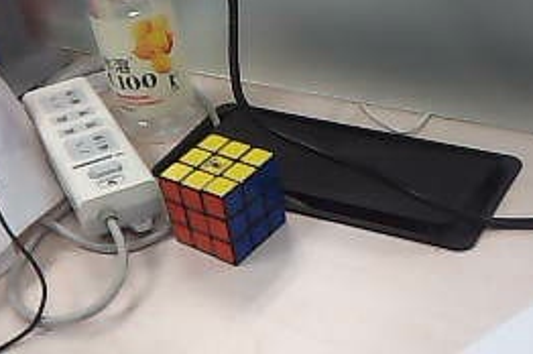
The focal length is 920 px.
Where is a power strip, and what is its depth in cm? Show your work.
Pixel: (104, 178)
Endpoints: (58, 175), (128, 142)
Size in pixels = √((128 − 58)² + (175 − 142)²) = 77 px
True size ≈ 5.6 cm
Distance from the camera = focal length × true size ÷ size in pixels = 920 × 5.6 ÷ 77 = 66.9 cm
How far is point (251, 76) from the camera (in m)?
0.809
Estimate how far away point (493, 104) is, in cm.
71.3
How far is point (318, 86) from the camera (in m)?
0.782
